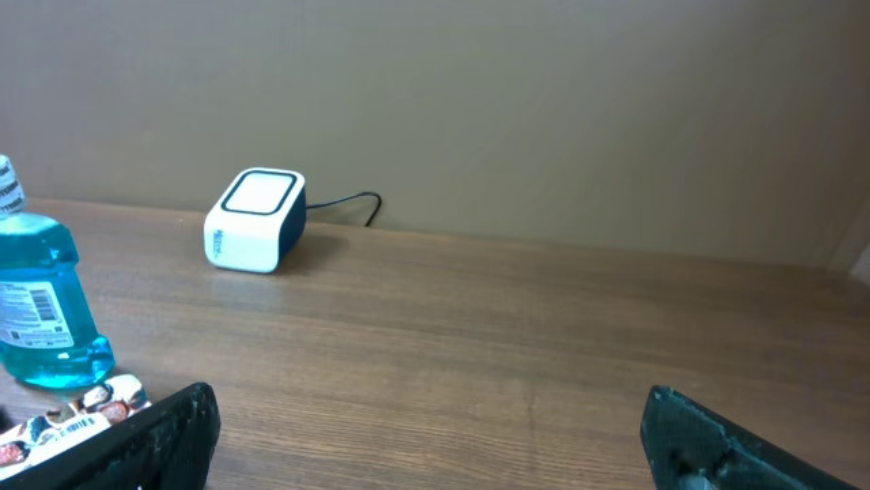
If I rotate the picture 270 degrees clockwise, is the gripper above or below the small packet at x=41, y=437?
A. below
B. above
B.
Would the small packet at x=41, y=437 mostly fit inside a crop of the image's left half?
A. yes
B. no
A.
